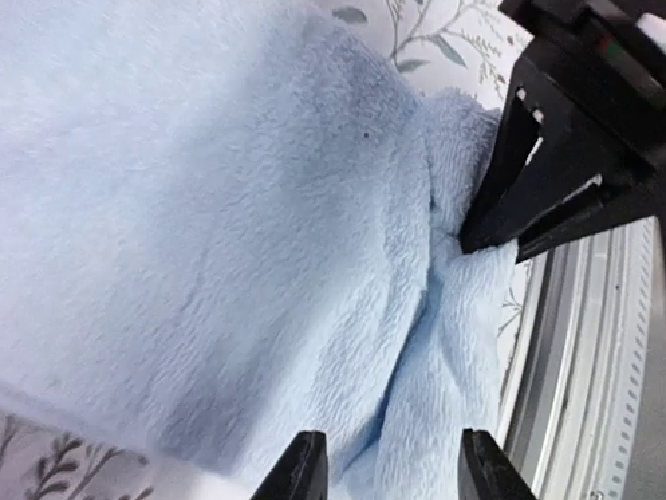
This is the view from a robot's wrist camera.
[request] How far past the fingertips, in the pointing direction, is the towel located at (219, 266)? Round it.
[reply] Approximately 5 cm.
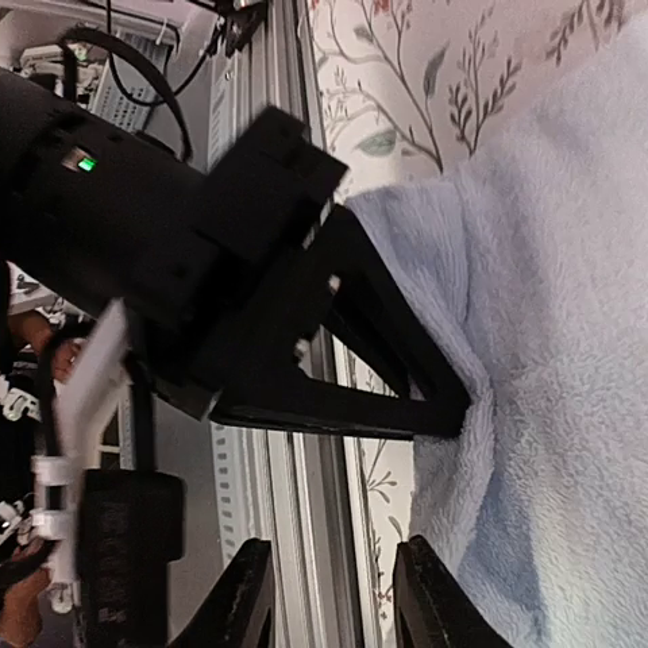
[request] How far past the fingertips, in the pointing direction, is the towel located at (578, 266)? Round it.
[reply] Approximately 6 cm.
